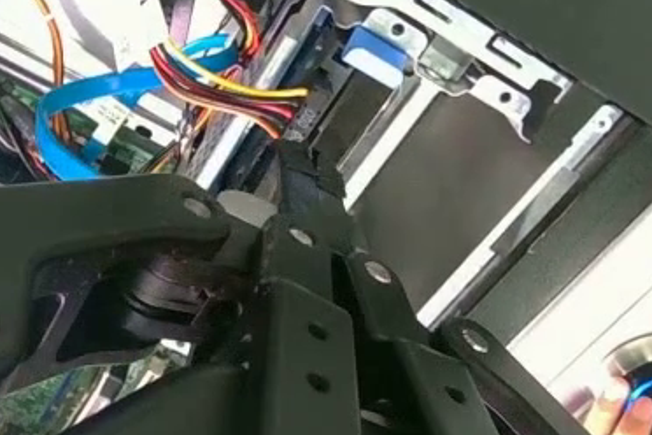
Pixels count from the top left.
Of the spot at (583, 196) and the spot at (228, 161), the spot at (228, 161) is lower.
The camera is 343 mm above the work surface.
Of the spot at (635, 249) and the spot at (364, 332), the spot at (364, 332) is higher.
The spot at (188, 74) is 150 mm above the work surface.
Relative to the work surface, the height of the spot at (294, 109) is 160 mm.
